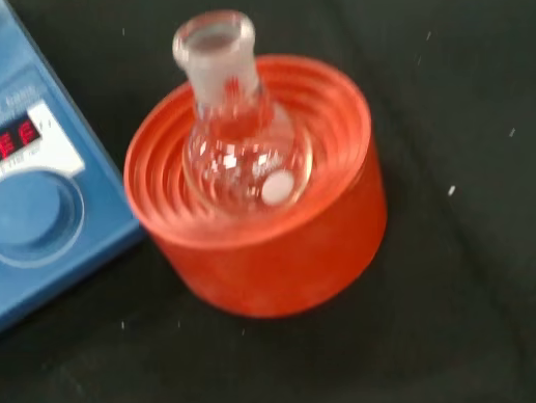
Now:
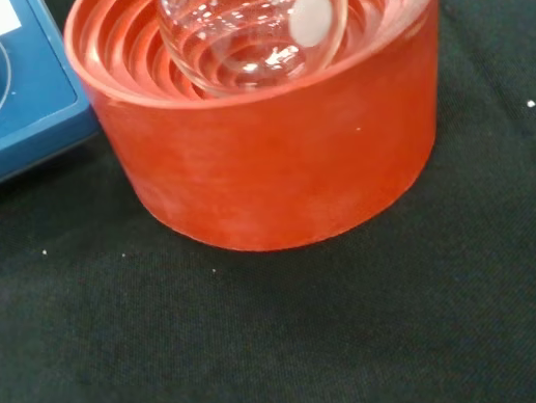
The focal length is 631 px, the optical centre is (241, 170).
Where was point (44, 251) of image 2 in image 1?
[122, 324]
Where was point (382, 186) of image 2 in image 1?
[350, 266]
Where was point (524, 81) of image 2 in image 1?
[448, 170]
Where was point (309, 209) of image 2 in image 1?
[302, 289]
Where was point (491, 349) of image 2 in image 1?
[425, 376]
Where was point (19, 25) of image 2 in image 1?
[83, 165]
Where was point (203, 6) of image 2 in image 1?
[217, 160]
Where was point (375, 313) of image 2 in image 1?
[352, 356]
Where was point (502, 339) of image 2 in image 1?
[432, 368]
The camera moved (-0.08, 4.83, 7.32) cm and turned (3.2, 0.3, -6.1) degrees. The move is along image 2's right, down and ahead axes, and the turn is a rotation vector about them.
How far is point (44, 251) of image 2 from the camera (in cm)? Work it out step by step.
Match in image 1: (122, 324)
Lens distortion: small
With the camera's turn undone = (122, 324) rotated by (-3.2, -0.3, 6.1) degrees = (99, 348)
Shift in y = 348 - 251 = 97 px
Pixels from centre = 348 - 170 = 178 px
Depth = (focal length × move down - pixels from centre × move ahead) / shift = (631 × 4.83 - 178 × 7.32) / 97 = (3047.73 - 1302.96) / 97 = 1744.77 / 97 = 18.0 cm
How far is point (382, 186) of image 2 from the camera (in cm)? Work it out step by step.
Match in image 1: (350, 266)
Lens distortion: small
With the camera's turn undone = (350, 266) rotated by (-3.2, -0.3, 6.1) degrees = (335, 313)
Shift in y = 313 - 186 = 127 px
Pixels from centre = 313 - 170 = 143 px
Depth = (focal length × move down - pixels from centre × move ahead) / shift = (631 × 4.83 - 143 × 7.32) / 127 = (3047.73 - 1046.76) / 127 = 2000.97 / 127 = 15.8 cm
